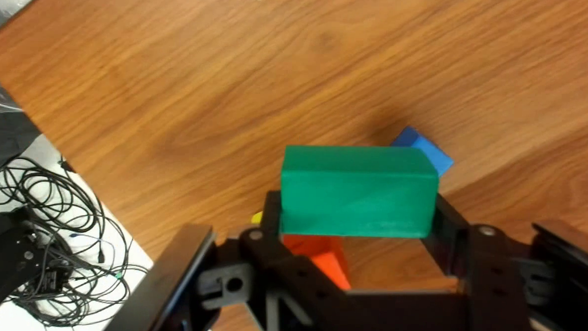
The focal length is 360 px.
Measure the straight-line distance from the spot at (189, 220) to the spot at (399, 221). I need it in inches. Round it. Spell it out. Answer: eight inches
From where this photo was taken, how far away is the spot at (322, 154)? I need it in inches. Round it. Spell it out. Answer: six inches
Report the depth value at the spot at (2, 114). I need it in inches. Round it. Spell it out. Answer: thirty-two inches
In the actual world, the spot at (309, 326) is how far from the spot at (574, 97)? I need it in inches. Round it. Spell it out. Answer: ten inches
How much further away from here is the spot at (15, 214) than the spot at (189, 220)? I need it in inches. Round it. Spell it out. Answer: thirty-four inches
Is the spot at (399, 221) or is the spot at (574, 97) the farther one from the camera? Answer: the spot at (574, 97)
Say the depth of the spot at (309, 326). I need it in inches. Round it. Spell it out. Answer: three inches
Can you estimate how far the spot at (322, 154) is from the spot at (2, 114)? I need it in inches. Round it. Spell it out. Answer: thirty-seven inches
